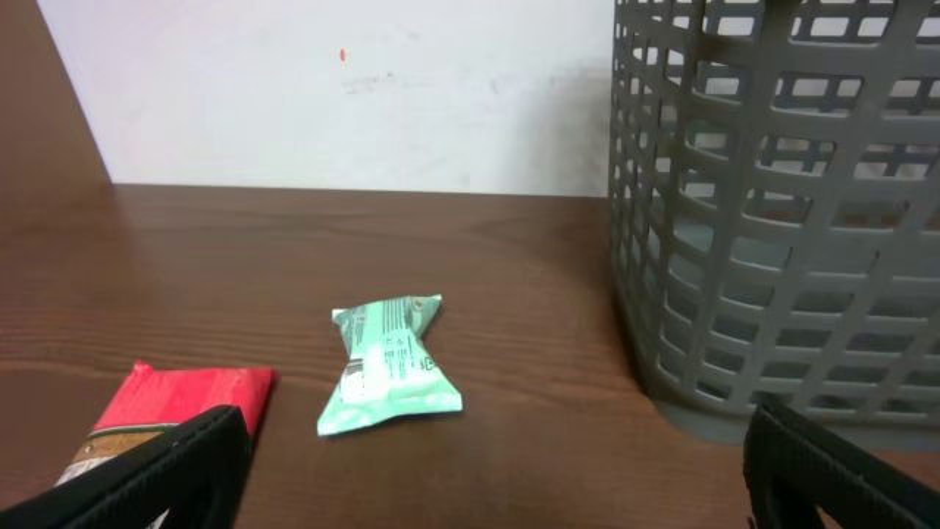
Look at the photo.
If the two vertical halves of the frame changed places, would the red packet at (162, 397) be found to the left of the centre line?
no
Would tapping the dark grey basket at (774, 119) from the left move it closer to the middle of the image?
no
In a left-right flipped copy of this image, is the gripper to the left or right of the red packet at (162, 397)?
left
